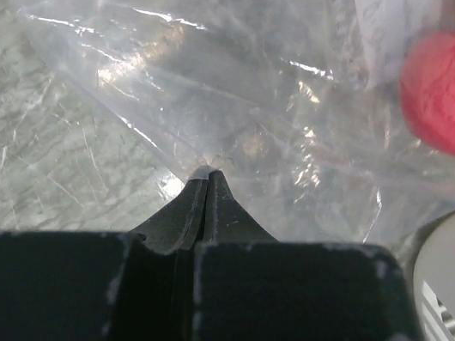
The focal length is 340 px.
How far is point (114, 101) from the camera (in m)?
0.229
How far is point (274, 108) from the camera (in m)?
0.238
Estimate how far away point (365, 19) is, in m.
0.223
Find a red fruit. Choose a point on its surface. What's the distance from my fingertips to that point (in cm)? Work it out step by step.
Where the fingertips would meet: pixel (211, 177), depth ≈ 14.9 cm
Red fruit: pixel (450, 79), depth ≈ 17.6 cm
Ahead = object depth - fingertip depth = 17.6 - 14.9 = 2.7 cm
Right of the fingertips ≈ 12.5 cm
Down from the fingertips ≈ -4.8 cm
Distance = √(ahead² + right² + down²) = √(2.7² + 12.5² + (-4.8)²) = 13.7 cm
